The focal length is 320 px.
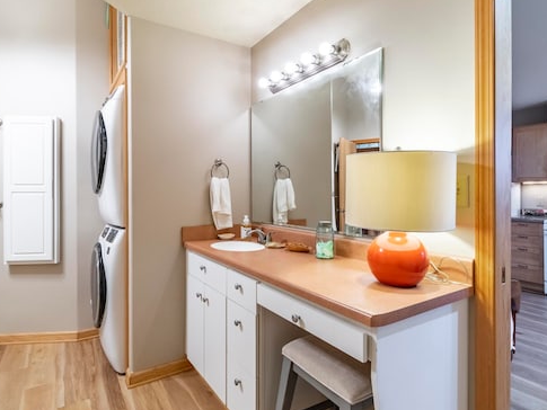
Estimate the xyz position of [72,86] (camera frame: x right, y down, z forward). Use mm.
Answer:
(-1676, -996, 2665)

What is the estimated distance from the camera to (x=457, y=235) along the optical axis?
1.26m

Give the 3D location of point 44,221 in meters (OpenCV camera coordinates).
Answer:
(-1.82, 0.13, 2.56)

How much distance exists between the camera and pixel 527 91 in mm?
4032

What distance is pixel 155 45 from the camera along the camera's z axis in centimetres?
206

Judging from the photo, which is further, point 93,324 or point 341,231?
point 93,324

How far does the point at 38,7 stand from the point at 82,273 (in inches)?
87.6

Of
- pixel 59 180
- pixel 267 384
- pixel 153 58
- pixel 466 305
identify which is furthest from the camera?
pixel 59 180

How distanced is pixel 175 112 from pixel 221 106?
1.14 ft

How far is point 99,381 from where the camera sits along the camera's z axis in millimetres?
2090

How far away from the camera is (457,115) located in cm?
123

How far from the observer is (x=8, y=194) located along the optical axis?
2.52 metres

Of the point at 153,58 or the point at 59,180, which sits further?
the point at 59,180

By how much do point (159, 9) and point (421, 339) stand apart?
2.15 metres

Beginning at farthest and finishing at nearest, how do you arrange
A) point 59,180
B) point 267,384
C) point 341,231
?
point 59,180
point 341,231
point 267,384

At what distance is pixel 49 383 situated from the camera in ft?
6.75

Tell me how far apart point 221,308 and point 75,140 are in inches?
78.8

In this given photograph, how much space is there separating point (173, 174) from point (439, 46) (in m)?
1.64

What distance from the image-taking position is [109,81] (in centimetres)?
276

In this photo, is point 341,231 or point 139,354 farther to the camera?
point 139,354

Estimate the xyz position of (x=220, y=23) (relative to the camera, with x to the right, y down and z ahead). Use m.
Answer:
(-0.34, -1.18, 2.06)

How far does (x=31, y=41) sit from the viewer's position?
2595 millimetres

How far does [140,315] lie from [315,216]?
128cm
